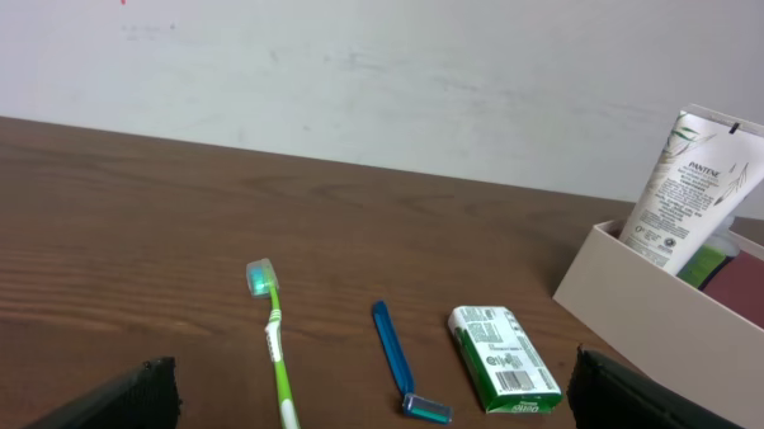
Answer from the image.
* **fingertips → the small green box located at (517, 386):** 23.0cm
* **TCP advance needed to reach the green toothbrush:** 21.8cm
* **the tube left-right offset from the gripper axis:** 26.0cm right
